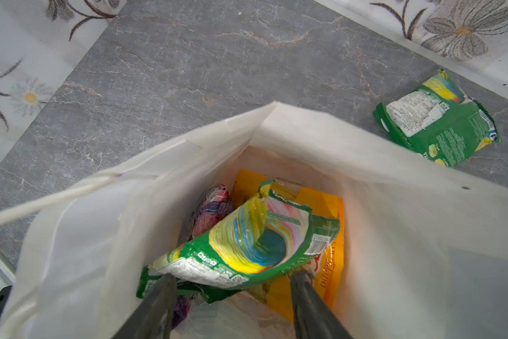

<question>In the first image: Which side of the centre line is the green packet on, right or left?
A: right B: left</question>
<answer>A</answer>
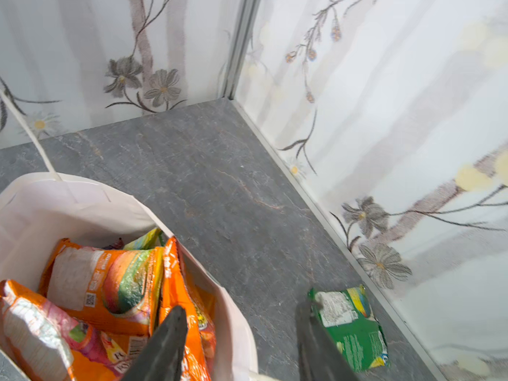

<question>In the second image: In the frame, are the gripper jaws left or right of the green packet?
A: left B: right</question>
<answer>A</answer>
